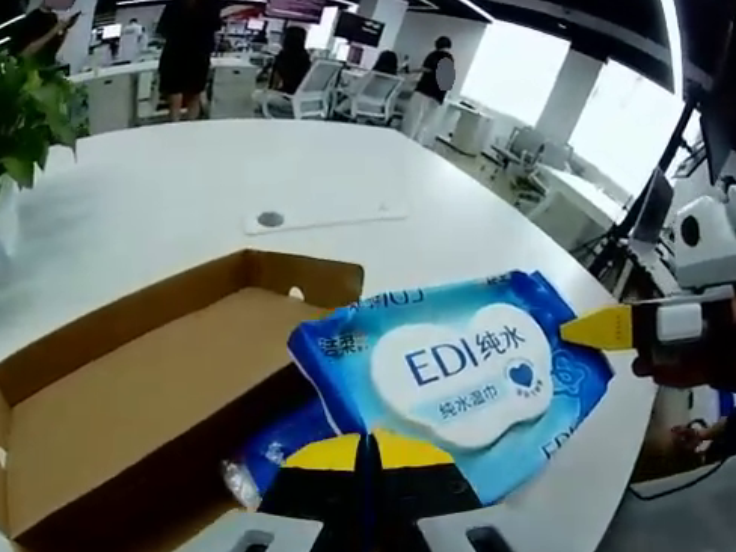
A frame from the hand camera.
Okay, the socket plate @ (272,217) versus the surface at (362,358): which one's closer to the camera?
Answer: the surface at (362,358)
What's the difference between how far the surface at (151,80) is and how far the surface at (605,451) is from the camera? Give it in cm. Round it.
Answer: about 179 centimeters
From the camera's point of view, is the open cardboard shoe box @ (118,401) more than 28 centimeters away?
Answer: no
Camera-to-large white table @ (178,175) range? Give it in cm. Round it.
Answer: about 49 centimeters
Is the surface at (528,85) or is the surface at (237,94) the farther one from the camera?
Answer: the surface at (528,85)
